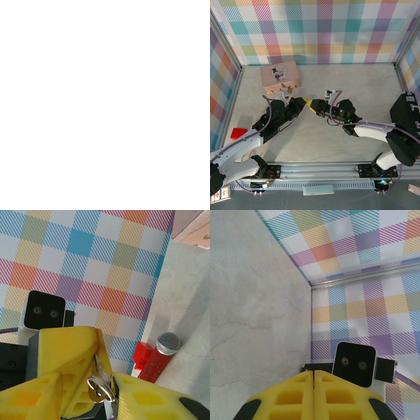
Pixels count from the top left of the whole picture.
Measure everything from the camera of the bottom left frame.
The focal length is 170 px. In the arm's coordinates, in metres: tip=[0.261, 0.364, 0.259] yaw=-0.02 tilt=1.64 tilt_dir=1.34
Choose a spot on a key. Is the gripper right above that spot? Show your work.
Key: pixel (98, 389)
Where the gripper would land: (86, 380)
Offset right in the picture ≈ 0.003 m
Offset up in the picture ≈ -0.011 m
Picture right, in the arm's axes = (cos(yaw), sin(yaw)) = (cos(-0.02), sin(-0.02)) = (1.000, -0.020)
Picture up, in the arm's axes = (-sin(yaw), cos(yaw)) = (0.020, 1.000)
Move = offset right * picture right + offset up * picture up = 0.003 * (1.000, -0.020) + (-0.011) * (0.020, 1.000) = (0.003, -0.011) m
Target = tip + move = (0.261, 0.364) + (0.003, -0.011) = (0.264, 0.353) m
Length of the move = sqrt(0.003^2 + (-0.011)^2) = 0.011 m
Lined up (within 0.02 m)? 0.011 < 0.02, so yes
